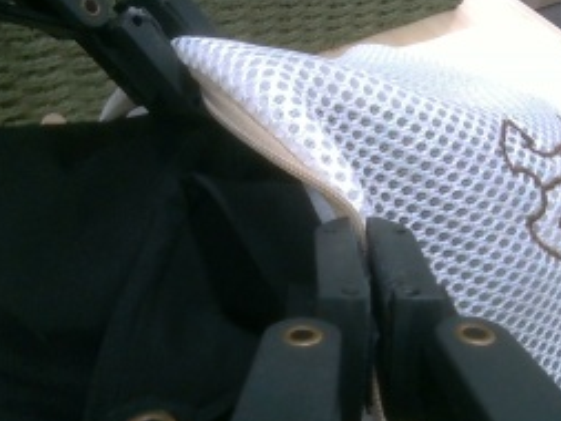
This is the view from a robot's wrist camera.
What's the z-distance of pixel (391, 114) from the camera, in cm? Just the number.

13.0

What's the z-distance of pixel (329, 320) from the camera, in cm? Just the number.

7.5

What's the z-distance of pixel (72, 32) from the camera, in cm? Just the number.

13.2

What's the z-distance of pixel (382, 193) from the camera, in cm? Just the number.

13.4

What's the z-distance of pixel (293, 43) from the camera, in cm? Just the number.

34.7

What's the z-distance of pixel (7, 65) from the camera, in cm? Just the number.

26.2

